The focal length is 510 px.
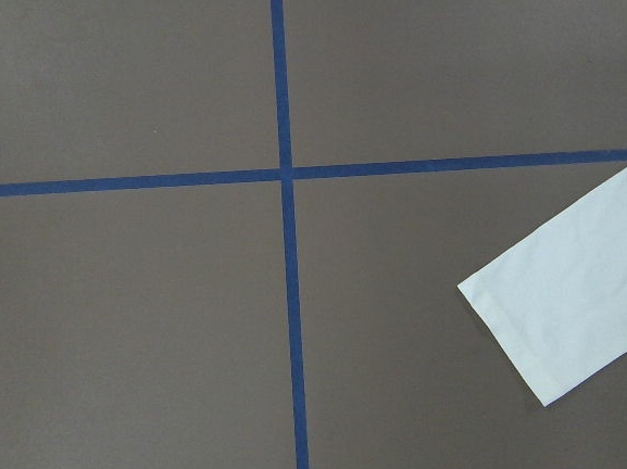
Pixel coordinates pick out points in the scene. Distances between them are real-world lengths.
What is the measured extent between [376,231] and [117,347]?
231 millimetres

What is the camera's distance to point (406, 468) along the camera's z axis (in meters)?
0.411

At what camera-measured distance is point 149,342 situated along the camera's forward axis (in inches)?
16.36

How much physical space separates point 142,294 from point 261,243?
0.344ft

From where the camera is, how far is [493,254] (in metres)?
0.412

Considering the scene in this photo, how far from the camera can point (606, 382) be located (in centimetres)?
40.8

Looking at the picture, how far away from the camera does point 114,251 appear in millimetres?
417

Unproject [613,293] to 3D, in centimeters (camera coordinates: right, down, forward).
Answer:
(24.5, 4.8, 40.7)

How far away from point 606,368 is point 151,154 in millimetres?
412

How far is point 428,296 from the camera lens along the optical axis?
0.412m

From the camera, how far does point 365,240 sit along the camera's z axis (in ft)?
1.358

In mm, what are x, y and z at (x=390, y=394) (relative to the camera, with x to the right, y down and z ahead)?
(63, 131, 412)

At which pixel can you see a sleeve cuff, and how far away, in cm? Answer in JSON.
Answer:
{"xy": [587, 283], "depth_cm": 40.8}

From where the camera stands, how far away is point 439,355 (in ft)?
1.350

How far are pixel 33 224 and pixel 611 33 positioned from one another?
0.503m
